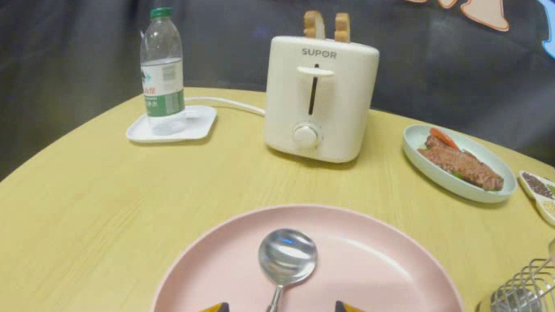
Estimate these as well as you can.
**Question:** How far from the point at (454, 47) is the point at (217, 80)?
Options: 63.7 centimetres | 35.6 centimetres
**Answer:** 63.7 centimetres

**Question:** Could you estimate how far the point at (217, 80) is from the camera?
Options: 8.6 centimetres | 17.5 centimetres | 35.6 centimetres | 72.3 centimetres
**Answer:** 72.3 centimetres

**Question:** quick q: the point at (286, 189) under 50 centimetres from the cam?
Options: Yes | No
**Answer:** Yes

